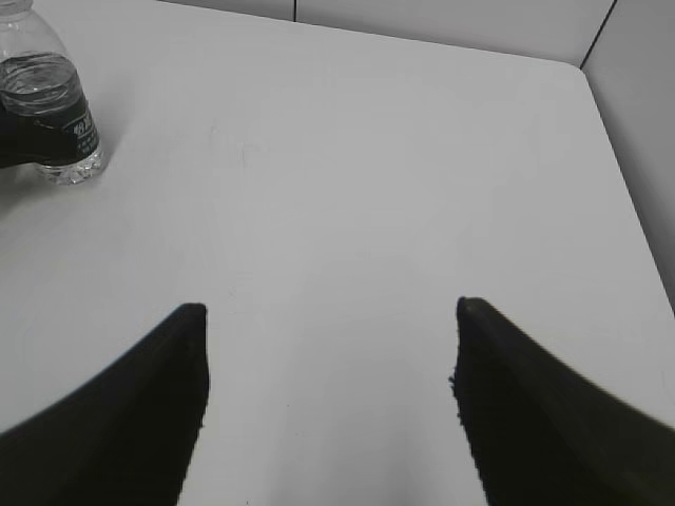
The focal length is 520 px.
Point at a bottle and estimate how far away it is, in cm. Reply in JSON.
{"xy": [47, 105], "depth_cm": 40.2}
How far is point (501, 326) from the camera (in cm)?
10.2
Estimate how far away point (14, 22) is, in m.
0.369
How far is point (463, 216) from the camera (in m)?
0.497
